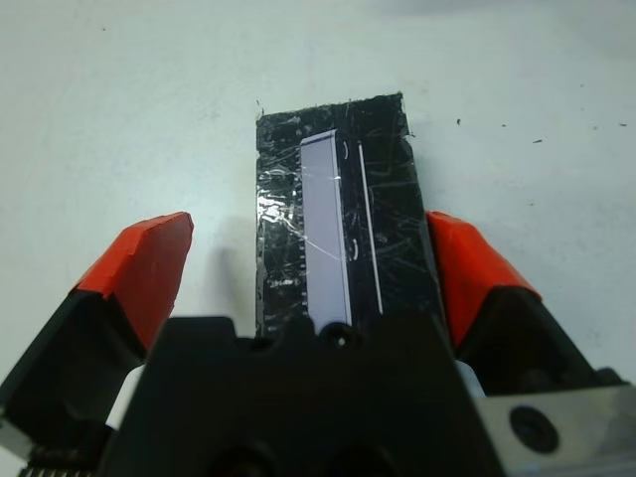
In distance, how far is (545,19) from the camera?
133mm

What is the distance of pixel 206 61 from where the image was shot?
17.4cm

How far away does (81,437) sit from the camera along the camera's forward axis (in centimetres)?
6.4

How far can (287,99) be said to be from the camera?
0.157m

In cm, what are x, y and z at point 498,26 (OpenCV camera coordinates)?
(9.4, -10.5, 13.8)

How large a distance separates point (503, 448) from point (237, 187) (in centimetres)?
14.0

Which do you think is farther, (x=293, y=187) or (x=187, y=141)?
(x=187, y=141)

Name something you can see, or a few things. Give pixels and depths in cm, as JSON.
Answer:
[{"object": "lid", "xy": [337, 213], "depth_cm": 10.8}]

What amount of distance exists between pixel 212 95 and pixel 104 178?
0.256ft

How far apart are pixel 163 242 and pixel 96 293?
0.104 feet

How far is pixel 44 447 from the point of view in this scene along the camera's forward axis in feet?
0.201

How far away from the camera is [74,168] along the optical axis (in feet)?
0.587

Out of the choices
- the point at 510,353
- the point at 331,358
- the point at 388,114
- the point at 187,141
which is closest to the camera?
the point at 331,358

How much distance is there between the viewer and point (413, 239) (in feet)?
0.329

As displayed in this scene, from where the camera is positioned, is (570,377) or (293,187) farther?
(293,187)

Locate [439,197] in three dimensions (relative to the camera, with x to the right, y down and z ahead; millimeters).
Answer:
(62, -23, 132)

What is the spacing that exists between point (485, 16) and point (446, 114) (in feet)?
0.177

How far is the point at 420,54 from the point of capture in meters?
0.144
